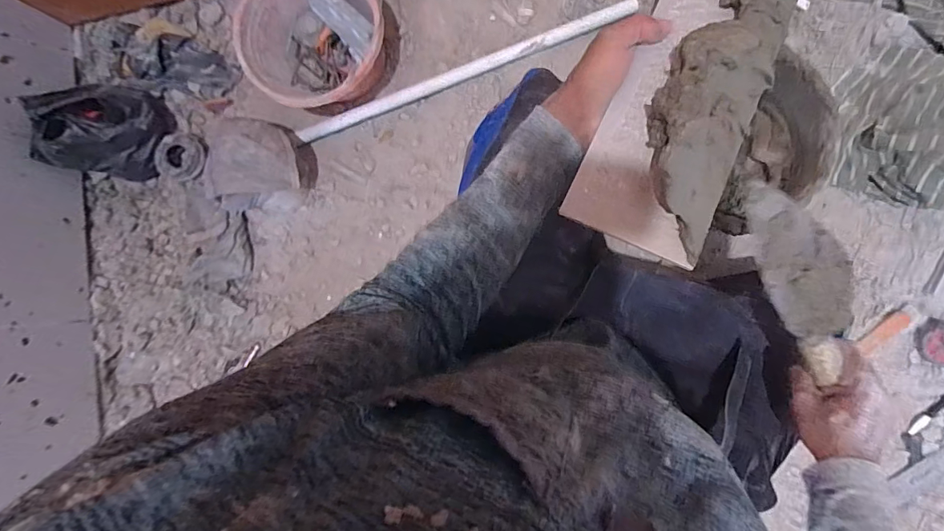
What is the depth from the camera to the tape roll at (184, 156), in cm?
91.6
